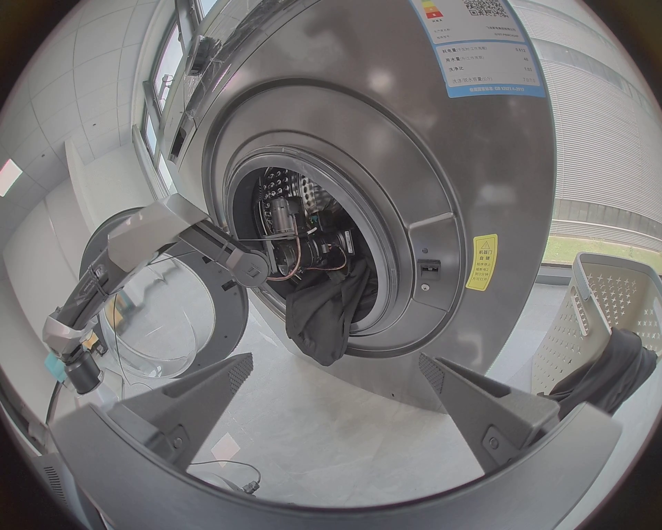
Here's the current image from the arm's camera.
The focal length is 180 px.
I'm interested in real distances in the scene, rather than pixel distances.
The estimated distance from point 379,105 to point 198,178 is 33.9 cm.
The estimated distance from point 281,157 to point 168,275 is 31.9 cm.
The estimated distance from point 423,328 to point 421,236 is 12.5 cm.
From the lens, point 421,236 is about 14.4 cm away.
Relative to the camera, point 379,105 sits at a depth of 9.5 cm.
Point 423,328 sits 20.1 cm from the camera.
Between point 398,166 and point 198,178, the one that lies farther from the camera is point 198,178.
